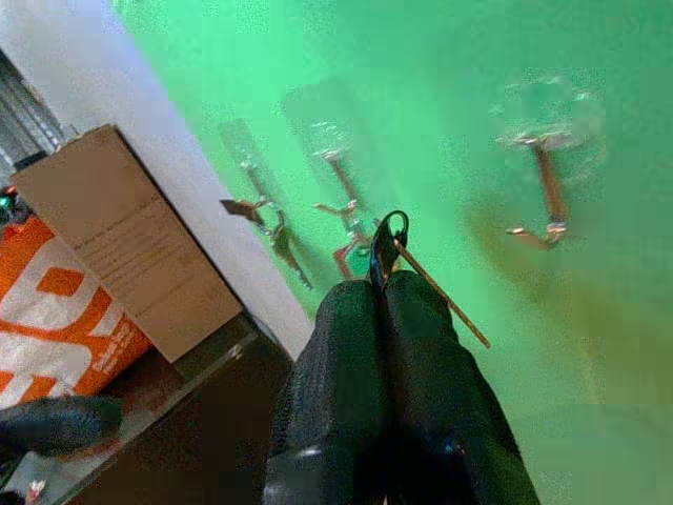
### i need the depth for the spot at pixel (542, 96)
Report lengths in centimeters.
8.2 cm

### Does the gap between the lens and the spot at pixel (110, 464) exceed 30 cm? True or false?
True

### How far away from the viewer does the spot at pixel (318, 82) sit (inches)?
5.4 in

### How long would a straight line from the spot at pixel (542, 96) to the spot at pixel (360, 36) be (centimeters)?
5.1 cm

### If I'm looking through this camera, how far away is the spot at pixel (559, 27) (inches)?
2.9 in

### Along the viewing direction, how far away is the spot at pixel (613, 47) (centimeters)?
6.8 cm

